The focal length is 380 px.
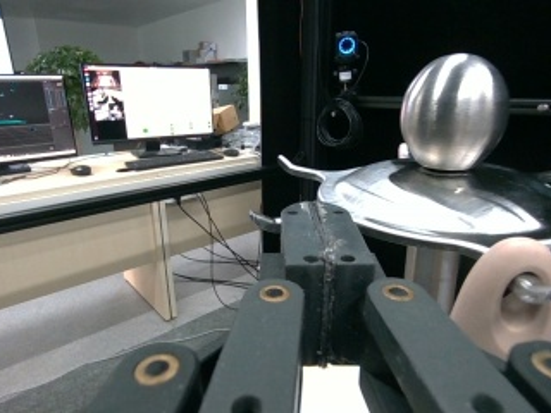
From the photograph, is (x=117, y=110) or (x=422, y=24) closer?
(x=422, y=24)

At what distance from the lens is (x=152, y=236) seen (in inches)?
67.16

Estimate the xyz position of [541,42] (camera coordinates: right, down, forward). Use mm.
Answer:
(692, -428, 950)

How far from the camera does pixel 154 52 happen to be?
670.5 centimetres

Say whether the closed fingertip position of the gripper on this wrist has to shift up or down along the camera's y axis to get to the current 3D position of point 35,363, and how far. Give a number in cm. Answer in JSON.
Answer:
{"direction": "down", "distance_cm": 66.1}

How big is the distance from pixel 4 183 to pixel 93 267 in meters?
0.462

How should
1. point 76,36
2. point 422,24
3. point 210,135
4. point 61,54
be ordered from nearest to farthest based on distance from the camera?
1. point 422,24
2. point 210,135
3. point 61,54
4. point 76,36

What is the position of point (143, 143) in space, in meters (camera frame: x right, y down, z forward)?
(-0.708, -0.339, 2.025)

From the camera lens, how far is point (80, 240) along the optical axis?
59.09 inches

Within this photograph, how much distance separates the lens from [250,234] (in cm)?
225.0

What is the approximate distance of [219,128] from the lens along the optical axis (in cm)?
217.1

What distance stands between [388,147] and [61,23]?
19.792 feet

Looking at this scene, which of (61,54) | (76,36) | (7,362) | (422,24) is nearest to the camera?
(422,24)

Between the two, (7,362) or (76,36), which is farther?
(76,36)

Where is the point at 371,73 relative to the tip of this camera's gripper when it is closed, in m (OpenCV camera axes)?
(0.333, -0.488, 1.222)

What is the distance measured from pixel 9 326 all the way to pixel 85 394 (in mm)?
735

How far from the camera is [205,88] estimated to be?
201.5cm

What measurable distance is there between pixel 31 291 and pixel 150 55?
249.04 inches

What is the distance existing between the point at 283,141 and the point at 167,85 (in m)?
0.786

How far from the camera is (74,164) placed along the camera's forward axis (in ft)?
5.910

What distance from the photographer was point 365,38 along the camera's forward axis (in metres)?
1.320

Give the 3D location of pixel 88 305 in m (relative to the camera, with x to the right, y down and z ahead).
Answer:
(-1.005, 0.534, 2.021)

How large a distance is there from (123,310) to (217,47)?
4691 mm

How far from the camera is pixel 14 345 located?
1.710 meters

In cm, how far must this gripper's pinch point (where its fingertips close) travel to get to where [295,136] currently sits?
141.9

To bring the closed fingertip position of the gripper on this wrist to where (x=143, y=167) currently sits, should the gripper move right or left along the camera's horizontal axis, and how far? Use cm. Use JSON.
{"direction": "left", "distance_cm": 59.4}

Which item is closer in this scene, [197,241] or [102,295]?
[197,241]
